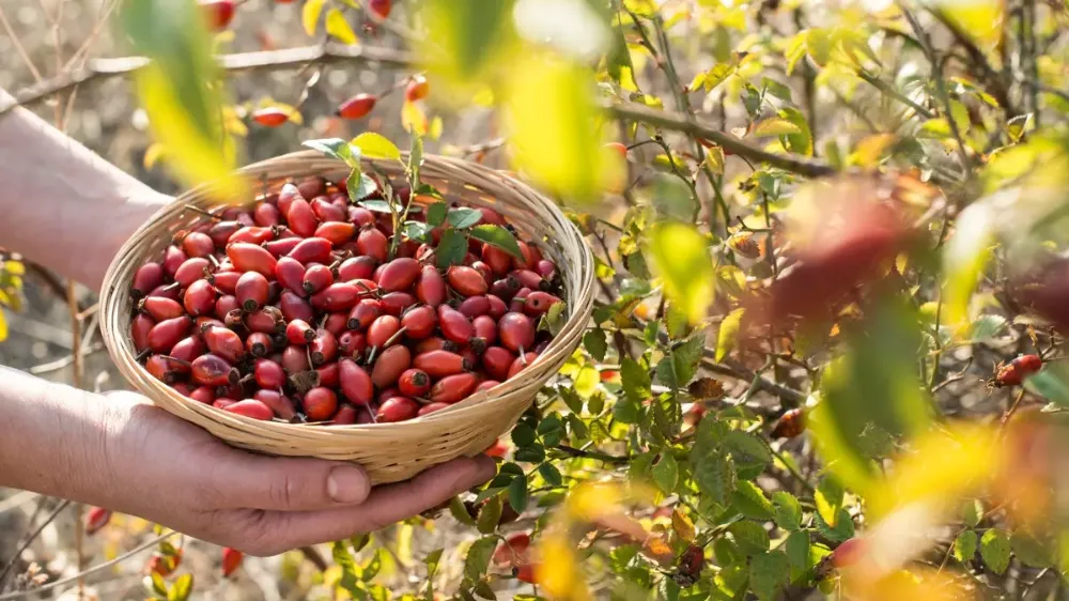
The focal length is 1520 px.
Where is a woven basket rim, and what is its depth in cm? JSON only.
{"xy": [323, 428], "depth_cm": 69.1}
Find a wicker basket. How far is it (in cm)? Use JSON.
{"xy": [374, 437], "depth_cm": 68.8}
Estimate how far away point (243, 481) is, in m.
0.711
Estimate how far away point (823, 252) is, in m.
0.425
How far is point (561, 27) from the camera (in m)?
0.369
